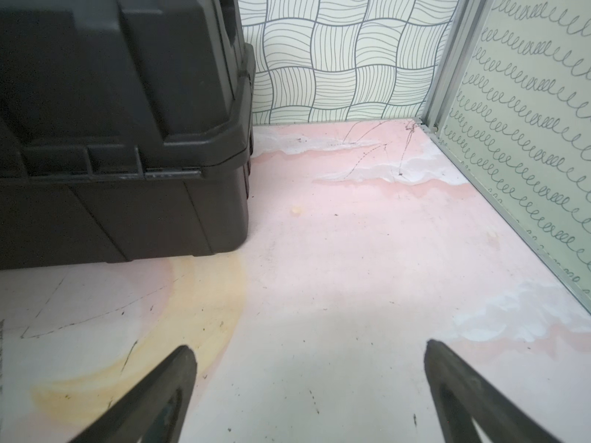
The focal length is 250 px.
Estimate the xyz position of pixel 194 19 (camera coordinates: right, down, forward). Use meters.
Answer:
(-0.047, -0.087, 0.116)

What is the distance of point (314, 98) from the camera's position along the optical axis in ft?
1.331

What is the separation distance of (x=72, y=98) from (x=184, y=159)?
0.054m

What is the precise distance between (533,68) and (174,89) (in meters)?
0.389

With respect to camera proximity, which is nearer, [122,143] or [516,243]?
[122,143]

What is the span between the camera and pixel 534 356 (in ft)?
0.550

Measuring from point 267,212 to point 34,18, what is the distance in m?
0.189

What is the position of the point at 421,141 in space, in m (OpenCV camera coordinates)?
(0.188, -0.112, 0.359)

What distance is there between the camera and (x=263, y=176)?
30.6 cm

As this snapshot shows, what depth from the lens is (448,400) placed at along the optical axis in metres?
0.081

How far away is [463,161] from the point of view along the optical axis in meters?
0.401

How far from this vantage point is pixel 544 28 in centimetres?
25.9

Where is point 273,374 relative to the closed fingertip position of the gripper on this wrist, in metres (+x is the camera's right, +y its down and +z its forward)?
(-0.020, 0.045, 0.069)

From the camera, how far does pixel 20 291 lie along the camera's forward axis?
0.208 meters

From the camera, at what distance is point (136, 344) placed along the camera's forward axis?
0.180 metres

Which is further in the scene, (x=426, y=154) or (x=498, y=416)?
(x=426, y=154)

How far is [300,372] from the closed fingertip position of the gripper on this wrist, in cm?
8.2

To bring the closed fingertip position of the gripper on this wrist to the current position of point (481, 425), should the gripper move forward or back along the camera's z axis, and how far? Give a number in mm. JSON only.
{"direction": "back", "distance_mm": 32}

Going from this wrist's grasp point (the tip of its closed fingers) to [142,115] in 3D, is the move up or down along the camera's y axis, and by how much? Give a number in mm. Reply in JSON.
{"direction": "up", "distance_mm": 99}

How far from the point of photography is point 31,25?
0.106 m

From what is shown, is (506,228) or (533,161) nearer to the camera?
(506,228)

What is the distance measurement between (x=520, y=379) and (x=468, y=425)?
13.1cm

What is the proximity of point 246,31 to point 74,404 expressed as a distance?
0.392 metres

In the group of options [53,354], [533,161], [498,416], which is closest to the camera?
[498,416]

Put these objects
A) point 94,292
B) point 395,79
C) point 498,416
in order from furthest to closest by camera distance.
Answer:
point 395,79, point 94,292, point 498,416

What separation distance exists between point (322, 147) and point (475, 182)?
0.655 ft

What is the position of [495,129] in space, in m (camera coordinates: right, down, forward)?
(0.284, -0.122, 0.334)
